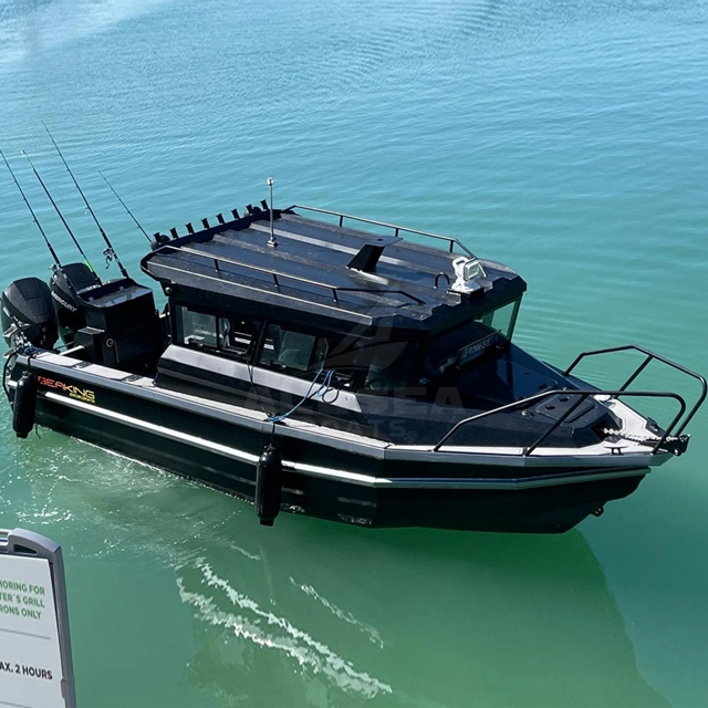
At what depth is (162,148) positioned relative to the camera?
20.6 metres

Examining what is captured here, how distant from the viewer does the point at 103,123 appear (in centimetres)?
2247

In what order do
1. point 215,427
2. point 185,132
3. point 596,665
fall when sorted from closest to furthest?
point 596,665 → point 215,427 → point 185,132

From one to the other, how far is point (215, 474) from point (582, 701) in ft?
12.9

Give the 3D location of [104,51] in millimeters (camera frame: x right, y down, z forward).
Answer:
(-7949, -9641, 28750)

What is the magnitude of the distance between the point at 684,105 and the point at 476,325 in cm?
1537

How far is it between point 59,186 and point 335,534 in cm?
1315

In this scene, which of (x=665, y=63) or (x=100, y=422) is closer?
(x=100, y=422)

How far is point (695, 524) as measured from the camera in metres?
8.30

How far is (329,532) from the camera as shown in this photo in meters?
8.50

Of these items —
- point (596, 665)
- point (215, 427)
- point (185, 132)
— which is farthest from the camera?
point (185, 132)

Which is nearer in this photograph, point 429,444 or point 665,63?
point 429,444

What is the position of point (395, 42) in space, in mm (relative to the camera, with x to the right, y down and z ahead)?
(1255, -9422, 27297)

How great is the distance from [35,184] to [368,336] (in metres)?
14.1

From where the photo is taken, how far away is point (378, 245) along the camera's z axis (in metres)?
8.23

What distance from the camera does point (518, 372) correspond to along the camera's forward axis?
27.3 feet

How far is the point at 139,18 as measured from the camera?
3288cm

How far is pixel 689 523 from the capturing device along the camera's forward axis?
8.33 meters

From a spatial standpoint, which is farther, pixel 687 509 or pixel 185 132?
pixel 185 132

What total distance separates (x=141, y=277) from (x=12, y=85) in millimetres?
14316

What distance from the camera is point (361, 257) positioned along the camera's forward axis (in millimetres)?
8227

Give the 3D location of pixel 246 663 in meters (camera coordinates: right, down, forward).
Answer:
(-0.88, 2.53, 7.38)

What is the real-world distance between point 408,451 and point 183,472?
279 cm
